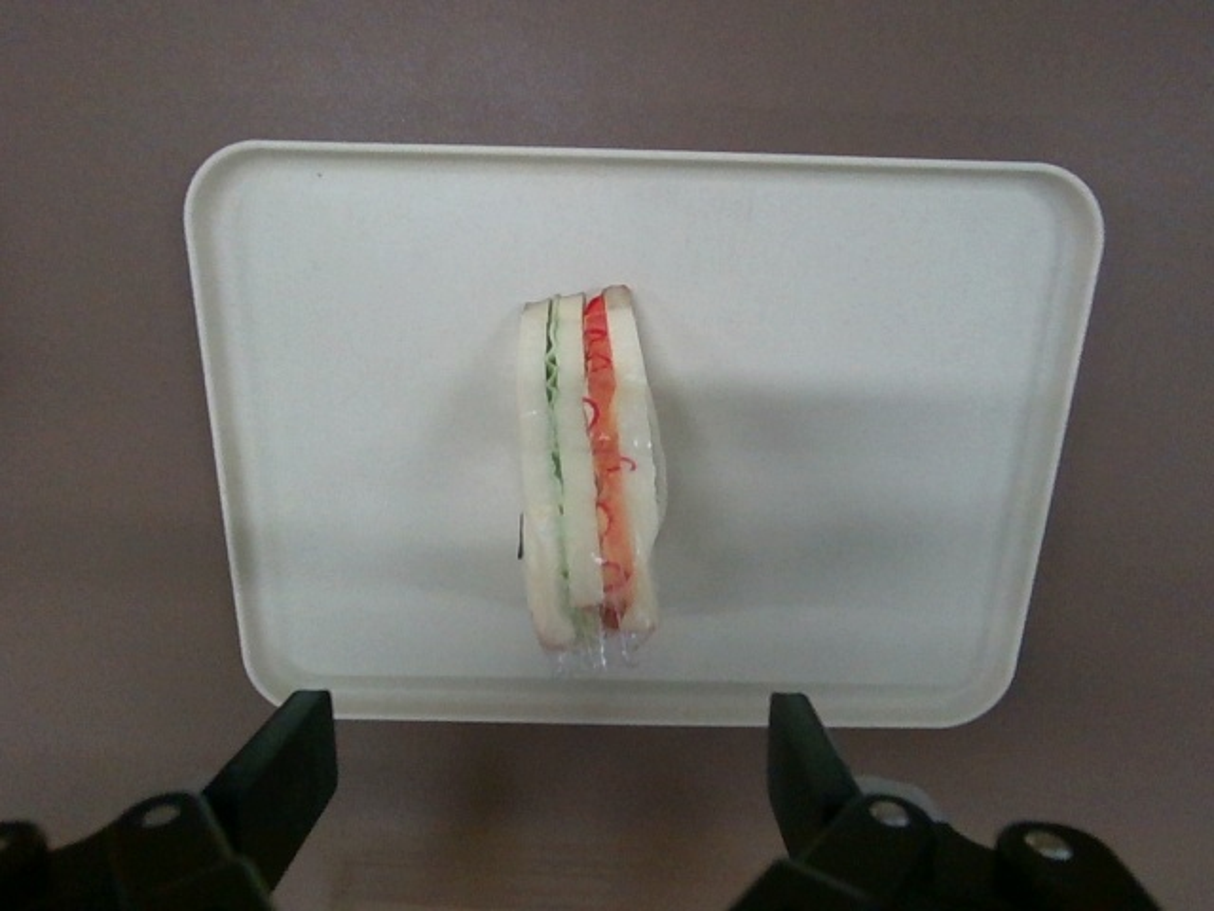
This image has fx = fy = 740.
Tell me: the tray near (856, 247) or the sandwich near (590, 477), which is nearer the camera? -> The sandwich is in front.
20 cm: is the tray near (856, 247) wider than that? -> Yes
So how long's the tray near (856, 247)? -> Best guess, 37.9 cm.
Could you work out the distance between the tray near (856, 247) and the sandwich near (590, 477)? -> Close to 15.4 cm.
